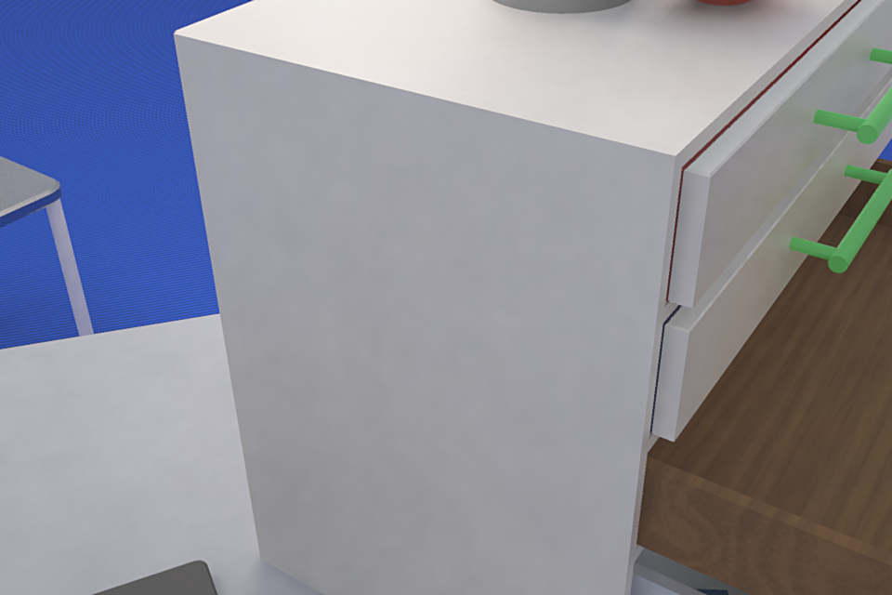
- From where the camera stands, is the spot at pixel (740,28) or the spot at pixel (313,456) closer?
- The spot at pixel (740,28)
- What is the distance between the camera and the spot at pixel (433,522)?
- Approximately 639 millimeters
- I need to know if the spot at pixel (157,300) is closer than 1000 millimeters to the camera. (Y/N)
- N
- Can you tell me which is farther away, the spot at pixel (453,415) or the spot at pixel (646,85)?
- The spot at pixel (453,415)
